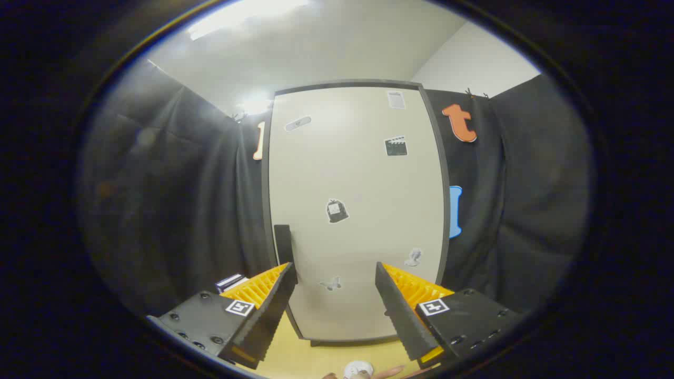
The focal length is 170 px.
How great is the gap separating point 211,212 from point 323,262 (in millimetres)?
838

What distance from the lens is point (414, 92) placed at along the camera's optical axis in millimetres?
294

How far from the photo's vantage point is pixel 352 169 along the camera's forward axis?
30.2 cm

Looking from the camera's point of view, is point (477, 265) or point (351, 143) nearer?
point (351, 143)

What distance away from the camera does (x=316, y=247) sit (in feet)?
1.005

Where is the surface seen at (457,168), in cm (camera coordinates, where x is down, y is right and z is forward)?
(-14.7, 53.7, 65.8)

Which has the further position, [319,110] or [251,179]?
[251,179]

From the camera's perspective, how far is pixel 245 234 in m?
0.908

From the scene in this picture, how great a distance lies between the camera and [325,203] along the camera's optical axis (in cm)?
30.6

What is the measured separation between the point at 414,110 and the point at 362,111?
0.361 feet

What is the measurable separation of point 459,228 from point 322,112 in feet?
2.627

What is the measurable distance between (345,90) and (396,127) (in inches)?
5.73

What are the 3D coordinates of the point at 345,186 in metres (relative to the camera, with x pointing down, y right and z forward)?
(-0.021, 0.007, 0.303)

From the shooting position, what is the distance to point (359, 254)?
300 millimetres

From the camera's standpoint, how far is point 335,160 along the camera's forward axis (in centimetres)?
30.5

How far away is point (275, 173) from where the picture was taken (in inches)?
12.38

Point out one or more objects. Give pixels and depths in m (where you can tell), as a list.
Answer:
- dark vertical handle [283, 243]: 0.290 m
- white shoe [358, 369]
- wooden floor [299, 358]
- tall shoe cabinet [358, 174]: 0.301 m

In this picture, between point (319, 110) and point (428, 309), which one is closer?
point (428, 309)
